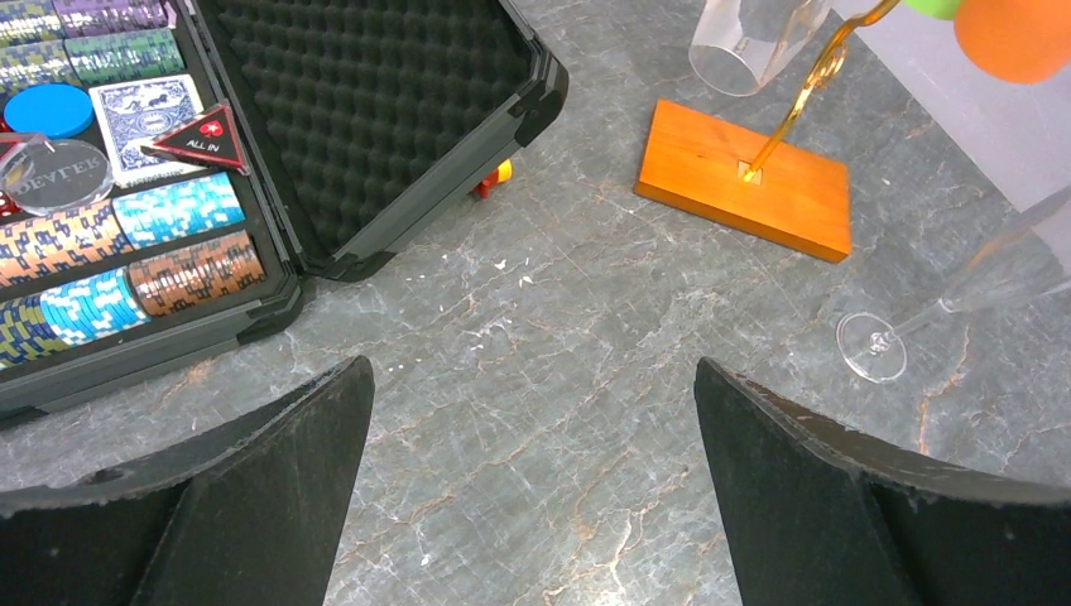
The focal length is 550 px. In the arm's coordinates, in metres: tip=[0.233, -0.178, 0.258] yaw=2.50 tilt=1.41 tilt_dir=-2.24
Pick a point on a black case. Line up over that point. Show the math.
Black case: at (388, 94)
Where the gripper would land: (472, 516)
Gap right in the image ≈ -0.081 m
Gap up in the image ≈ 0.253 m
Image right, in the arm's axes = (cos(yaw), sin(yaw)) = (cos(2.50), sin(2.50)) = (-0.801, 0.598)
Image up, in the arm's axes = (-sin(yaw), cos(yaw)) = (-0.598, -0.801)
Move = gap right × image right + gap up × image up = -0.081 × (-0.801, 0.598) + 0.253 × (-0.598, -0.801) = (-0.086, -0.251) m
New position = tip + move = (0.233, -0.178) + (-0.086, -0.251) = (0.147, -0.429) m
Distance to move = √((-0.086)² + (-0.251)²) = 0.265 m
Lined up already (within 0.02 m)? 0.265 ≥ 0.02, so no
